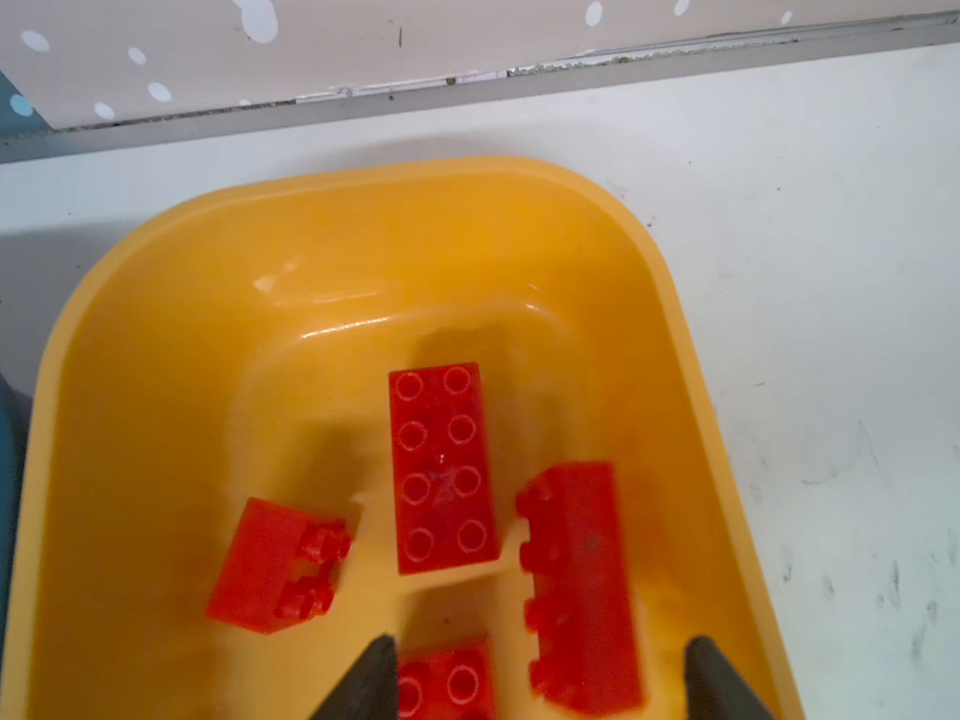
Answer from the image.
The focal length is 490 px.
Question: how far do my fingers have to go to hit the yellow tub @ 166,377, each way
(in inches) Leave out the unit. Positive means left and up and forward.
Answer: (4.4, 0.9, 2.8)

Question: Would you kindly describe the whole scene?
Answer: A yellow-orange tub with rounded corners holds several red toy bricks lying at different angles. It sits on a white, marked surface, with a pale panel dotted with white spots along the top. Dark gripper tips are visible at the bottom edge.

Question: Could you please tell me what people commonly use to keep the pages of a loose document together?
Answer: A stapler or paper clip

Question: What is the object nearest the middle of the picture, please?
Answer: A red toy building brick

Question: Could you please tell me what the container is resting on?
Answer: It is resting on a white, slightly scuffed surface.

